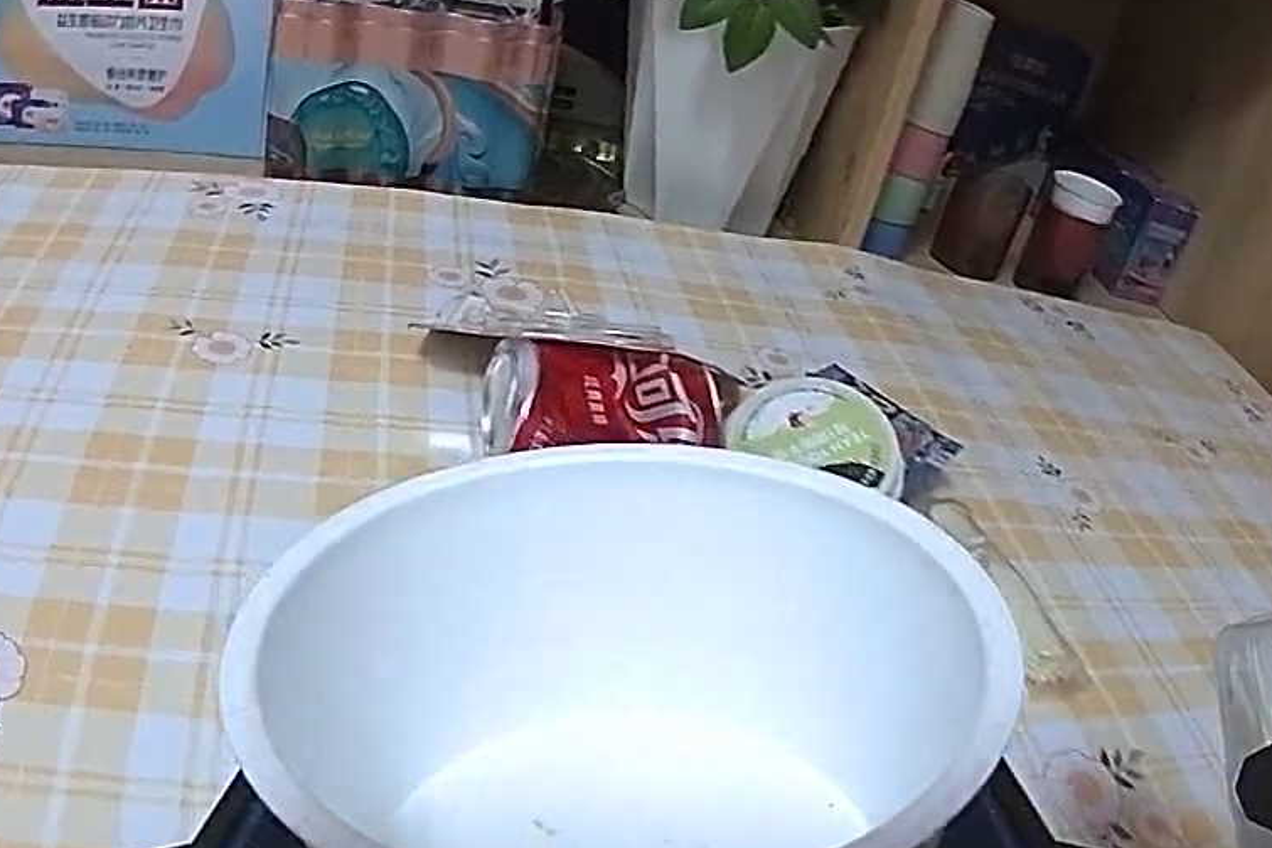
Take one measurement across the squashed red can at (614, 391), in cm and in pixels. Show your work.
Actual span: about 10.2 cm
Edges: (486, 396), (720, 388)
Span in pixels = sqrt((720 - 486)^2 + (396 - 388)^2) = 234 px
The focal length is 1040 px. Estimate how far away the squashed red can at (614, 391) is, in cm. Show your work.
Depth = focal length * actual span / span in pixels = 1040 * 10.2 / 234 = 45.3 cm
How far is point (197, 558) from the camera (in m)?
0.378
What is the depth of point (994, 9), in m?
0.997
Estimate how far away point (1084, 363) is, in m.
0.725
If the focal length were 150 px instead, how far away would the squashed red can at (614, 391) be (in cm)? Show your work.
Depth = focal length * actual span / span in pixels = 150 * 10.2 / 234 = 6.5 cm
